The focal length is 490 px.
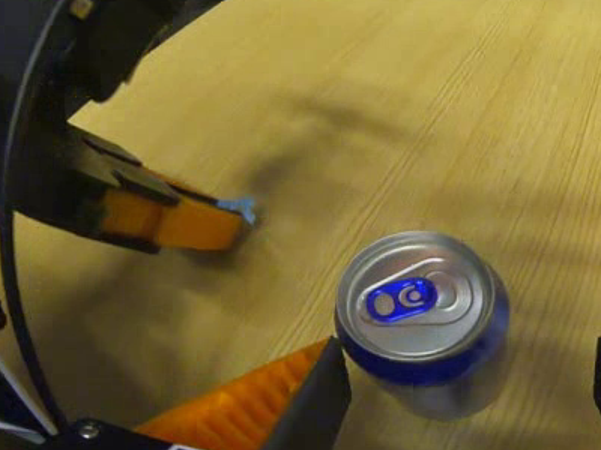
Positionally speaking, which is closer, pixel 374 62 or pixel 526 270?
pixel 526 270

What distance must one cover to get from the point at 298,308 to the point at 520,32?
0.360 m

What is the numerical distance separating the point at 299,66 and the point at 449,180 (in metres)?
0.235

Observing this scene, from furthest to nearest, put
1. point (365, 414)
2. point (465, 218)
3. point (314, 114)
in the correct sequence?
point (314, 114) → point (465, 218) → point (365, 414)

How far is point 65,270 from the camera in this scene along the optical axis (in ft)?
1.310

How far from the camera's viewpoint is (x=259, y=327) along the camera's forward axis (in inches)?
12.18

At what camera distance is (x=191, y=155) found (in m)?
0.443

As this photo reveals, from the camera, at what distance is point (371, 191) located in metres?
0.349

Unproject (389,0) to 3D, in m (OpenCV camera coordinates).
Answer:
(0.092, -0.297, 0.501)

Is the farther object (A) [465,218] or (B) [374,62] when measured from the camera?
(B) [374,62]

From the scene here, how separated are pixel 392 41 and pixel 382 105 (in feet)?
0.361

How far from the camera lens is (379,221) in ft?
1.082

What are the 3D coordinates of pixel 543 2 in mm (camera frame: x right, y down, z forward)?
(252, -275, 418)

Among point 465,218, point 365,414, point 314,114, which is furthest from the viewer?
point 314,114

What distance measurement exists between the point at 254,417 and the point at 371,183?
261 millimetres

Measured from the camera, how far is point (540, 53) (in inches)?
14.71

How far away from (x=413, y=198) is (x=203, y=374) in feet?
0.662

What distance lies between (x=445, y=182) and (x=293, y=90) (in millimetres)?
201

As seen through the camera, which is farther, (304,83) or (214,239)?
(304,83)

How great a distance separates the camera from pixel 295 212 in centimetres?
36.1

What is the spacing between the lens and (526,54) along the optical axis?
378 mm

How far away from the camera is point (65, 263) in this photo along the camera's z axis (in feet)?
1.326

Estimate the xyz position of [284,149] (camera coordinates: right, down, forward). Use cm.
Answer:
(-1.4, -7.1, 40.6)
